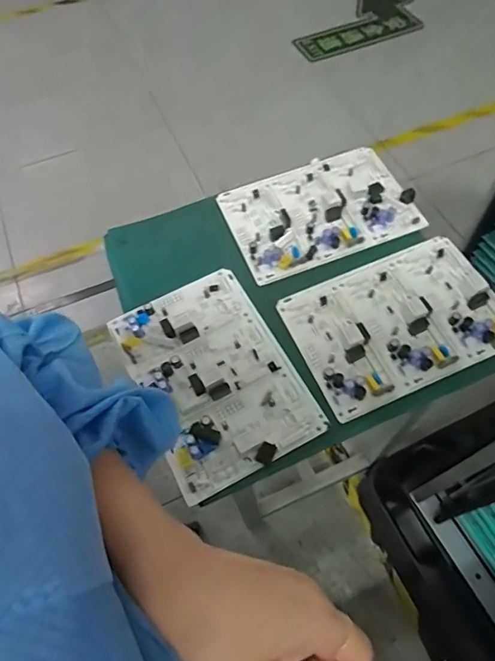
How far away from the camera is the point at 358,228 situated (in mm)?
571

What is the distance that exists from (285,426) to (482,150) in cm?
124.4

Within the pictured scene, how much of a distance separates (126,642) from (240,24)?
220.2 cm

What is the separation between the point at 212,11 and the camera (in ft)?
6.146

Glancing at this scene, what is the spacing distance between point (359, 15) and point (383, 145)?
0.612 m

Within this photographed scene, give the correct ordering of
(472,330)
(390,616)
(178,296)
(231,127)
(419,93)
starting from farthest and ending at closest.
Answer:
(231,127), (419,93), (390,616), (178,296), (472,330)

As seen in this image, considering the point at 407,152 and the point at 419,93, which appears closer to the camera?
the point at 407,152

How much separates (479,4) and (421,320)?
1799 mm

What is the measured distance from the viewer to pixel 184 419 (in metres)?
0.472

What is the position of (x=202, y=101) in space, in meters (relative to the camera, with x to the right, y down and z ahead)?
(-0.197, -0.998, 2.043)

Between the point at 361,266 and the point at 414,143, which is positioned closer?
the point at 361,266

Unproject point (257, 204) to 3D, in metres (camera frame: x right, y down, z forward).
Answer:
(0.013, -0.162, 0.601)

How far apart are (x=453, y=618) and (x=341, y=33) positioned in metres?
1.739

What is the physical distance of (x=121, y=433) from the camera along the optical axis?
1.083ft

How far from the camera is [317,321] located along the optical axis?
518 mm

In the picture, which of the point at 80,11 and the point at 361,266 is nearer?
the point at 361,266

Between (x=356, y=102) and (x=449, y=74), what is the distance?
366mm

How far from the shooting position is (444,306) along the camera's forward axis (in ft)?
1.681

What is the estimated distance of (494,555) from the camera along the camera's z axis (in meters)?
0.709

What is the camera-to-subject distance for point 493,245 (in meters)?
1.080

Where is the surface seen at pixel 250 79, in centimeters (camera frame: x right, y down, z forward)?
(1.4, -108.1, 202.2)

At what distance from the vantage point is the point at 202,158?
2.206 meters

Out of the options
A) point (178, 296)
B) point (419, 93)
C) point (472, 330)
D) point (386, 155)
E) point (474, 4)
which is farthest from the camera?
point (419, 93)
